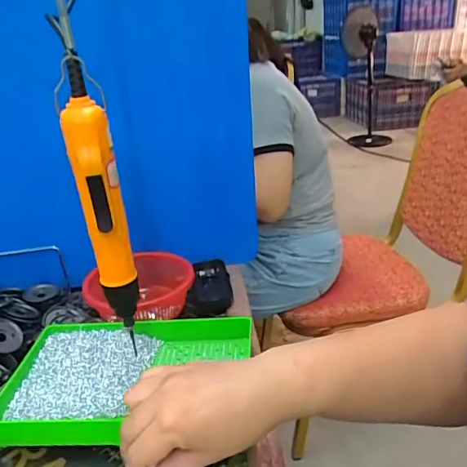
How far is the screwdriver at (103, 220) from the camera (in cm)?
39.7
